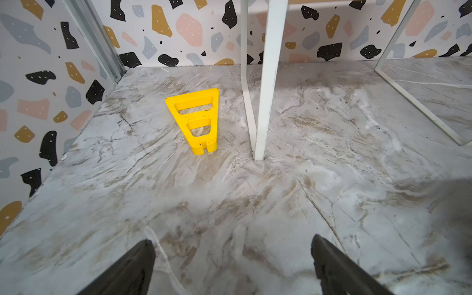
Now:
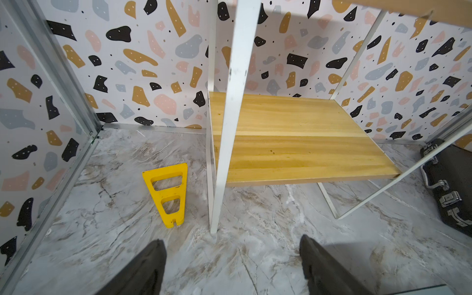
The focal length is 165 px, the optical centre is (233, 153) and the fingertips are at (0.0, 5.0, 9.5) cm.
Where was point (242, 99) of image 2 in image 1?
out of view
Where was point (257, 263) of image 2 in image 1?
[331, 199]
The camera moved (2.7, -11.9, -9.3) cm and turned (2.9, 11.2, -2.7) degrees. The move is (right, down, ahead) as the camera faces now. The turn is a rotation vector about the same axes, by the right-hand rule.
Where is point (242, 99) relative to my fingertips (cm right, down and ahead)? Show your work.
Match in image 1: out of view, so can't triangulate
Depth by eye ≈ 11.5 cm
Right of the camera ≈ 0.6 cm
Down from the camera ≈ -3.5 cm
From the fingertips = (right, down, depth) - fingertips = (0.6, -3.5, 11.5) - (0.0, 5.0, 9.5) = (0.6, -8.5, 2.0) cm
Between the fingers? no
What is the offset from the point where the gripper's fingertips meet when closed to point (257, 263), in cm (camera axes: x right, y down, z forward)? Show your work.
Match in image 1: (331, 199)
Lens distortion: small, but non-square pixels can throw off triangulation
Depth by eye ≈ 29.1 cm
Right of the camera ≈ 4.2 cm
Down from the camera ≈ 18.1 cm
From the fingertips = (right, down, depth) - fingertips = (4.2, 18.1, 29.1) - (0.0, 5.0, 9.5) = (4.2, 13.1, 19.6) cm
Between the fingers? no
